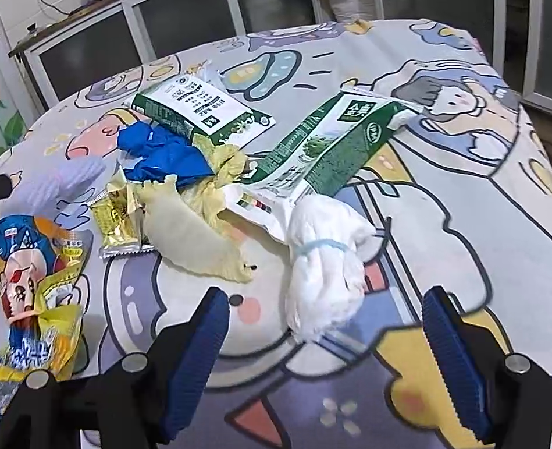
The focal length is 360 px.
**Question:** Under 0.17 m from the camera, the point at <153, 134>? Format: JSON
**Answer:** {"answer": false}

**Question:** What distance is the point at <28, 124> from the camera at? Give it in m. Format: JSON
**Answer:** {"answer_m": 1.636}

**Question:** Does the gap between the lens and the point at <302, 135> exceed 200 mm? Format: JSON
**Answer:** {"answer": true}

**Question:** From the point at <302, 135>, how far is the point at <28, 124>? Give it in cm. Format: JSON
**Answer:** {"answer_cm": 204.8}

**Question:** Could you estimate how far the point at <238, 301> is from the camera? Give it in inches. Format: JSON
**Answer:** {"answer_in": 8.4}

